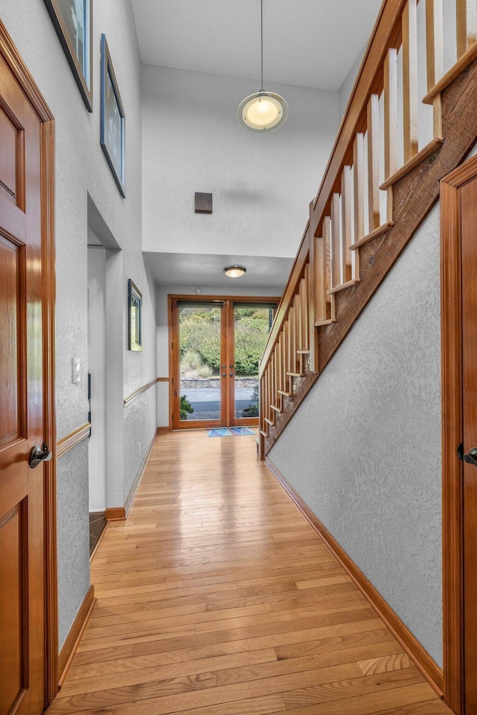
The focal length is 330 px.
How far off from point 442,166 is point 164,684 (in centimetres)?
204

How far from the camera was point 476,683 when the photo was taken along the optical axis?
3.25 ft

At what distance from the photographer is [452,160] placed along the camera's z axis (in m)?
1.06

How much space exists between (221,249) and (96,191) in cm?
191

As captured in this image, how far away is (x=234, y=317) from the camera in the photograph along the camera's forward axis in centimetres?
537

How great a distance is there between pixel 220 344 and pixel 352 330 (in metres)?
3.73

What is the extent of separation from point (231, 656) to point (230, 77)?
16.5 ft

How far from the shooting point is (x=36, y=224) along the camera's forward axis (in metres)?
1.05

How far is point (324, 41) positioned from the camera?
11.2 ft

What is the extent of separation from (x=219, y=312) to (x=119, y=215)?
3024mm

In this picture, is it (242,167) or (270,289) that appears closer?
(242,167)

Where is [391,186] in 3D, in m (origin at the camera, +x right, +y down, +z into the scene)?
(0.64, -0.72, 1.38)

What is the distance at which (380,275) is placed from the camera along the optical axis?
1425 millimetres

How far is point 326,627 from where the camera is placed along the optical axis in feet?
4.59

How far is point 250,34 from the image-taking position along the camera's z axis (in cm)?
331

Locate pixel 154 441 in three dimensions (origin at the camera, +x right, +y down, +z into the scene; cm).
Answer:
(-116, 116, 453)

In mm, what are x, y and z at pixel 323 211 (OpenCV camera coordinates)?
(507, -868, 1940)

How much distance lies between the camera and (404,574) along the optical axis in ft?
4.27

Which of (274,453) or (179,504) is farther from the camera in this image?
(274,453)

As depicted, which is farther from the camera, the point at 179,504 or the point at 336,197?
the point at 179,504

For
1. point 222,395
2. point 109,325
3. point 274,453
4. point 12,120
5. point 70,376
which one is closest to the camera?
point 12,120

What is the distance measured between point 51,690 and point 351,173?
2831 mm

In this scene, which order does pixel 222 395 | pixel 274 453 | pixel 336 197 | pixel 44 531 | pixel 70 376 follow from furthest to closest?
pixel 222 395 → pixel 274 453 → pixel 336 197 → pixel 70 376 → pixel 44 531
